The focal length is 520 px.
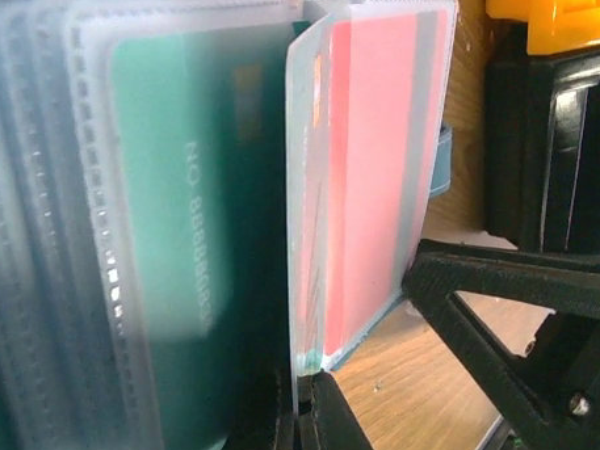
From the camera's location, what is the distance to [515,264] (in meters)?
0.17

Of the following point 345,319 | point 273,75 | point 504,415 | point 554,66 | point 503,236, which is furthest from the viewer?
point 503,236

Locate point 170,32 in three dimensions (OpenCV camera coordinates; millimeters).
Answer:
(-16, -24, 64)

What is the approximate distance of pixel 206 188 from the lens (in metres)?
0.08

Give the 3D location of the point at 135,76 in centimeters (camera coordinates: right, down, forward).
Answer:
(-2.0, -1.8, 6.1)

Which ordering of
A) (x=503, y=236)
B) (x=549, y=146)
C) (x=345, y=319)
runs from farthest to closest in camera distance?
(x=503, y=236), (x=549, y=146), (x=345, y=319)

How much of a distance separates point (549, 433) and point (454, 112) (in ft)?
0.42

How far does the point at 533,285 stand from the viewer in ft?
0.51

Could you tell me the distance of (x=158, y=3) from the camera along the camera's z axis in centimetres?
6.2

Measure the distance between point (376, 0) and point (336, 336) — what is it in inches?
3.15

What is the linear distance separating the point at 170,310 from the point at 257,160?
0.096ft

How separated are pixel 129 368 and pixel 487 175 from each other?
0.24 metres

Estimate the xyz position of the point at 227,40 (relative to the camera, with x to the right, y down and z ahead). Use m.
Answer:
(-0.010, -0.027, 0.074)

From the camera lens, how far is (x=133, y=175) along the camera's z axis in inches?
2.56

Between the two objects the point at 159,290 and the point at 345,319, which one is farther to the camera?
the point at 345,319

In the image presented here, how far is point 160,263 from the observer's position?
0.07m

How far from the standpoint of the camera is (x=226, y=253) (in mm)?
88

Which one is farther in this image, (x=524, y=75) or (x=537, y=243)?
(x=537, y=243)

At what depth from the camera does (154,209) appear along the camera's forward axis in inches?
2.74

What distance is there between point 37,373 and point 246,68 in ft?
0.17

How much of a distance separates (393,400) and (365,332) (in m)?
0.07

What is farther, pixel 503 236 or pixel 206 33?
pixel 503 236

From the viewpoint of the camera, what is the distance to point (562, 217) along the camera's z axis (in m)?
0.25
